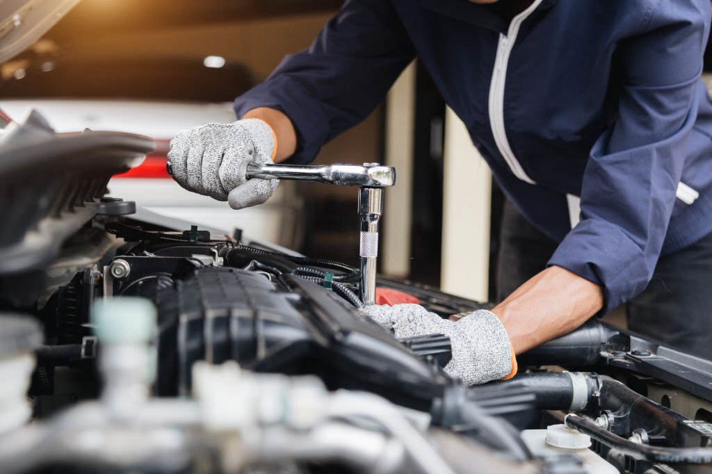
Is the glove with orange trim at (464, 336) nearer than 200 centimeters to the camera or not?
yep
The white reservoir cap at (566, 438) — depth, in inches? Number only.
49.0
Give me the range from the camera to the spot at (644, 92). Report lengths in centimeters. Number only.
155.5
